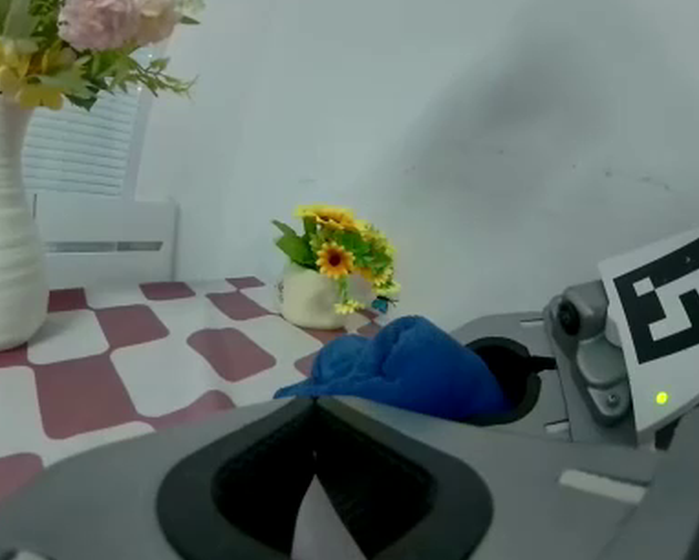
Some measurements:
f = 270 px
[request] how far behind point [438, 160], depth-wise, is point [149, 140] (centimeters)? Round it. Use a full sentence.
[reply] Relative to point [438, 160], point [149, 140] is further back by 10 cm.
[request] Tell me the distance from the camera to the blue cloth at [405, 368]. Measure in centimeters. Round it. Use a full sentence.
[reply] Along the camera's viewing axis, the blue cloth at [405, 368] is 12 cm out.
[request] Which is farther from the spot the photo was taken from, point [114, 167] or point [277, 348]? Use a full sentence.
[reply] Checking point [114, 167] against point [277, 348], the farther from the camera turns out to be point [114, 167].
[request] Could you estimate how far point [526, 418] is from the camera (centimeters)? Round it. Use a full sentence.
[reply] The distance from the camera to point [526, 418] is 12 cm.
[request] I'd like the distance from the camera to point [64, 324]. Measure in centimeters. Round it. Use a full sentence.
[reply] The depth of point [64, 324] is 18 cm.
